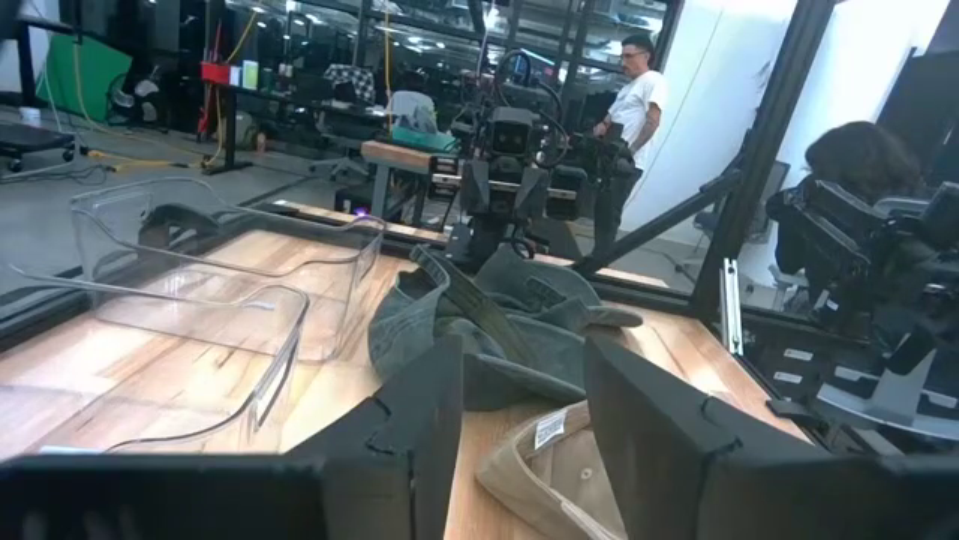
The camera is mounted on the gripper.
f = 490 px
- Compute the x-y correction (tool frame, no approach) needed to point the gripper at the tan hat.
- 0.017 m to the right, 0.158 m down
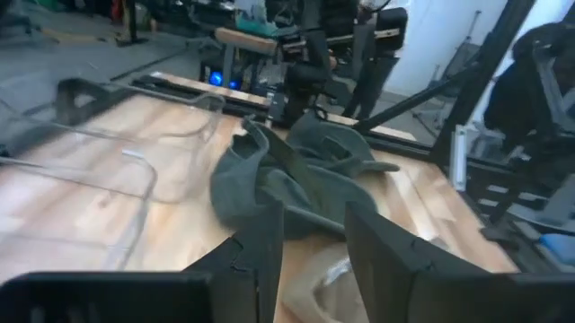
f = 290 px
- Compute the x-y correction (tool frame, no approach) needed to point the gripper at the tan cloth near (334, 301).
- 0.033 m to the right, 0.165 m down
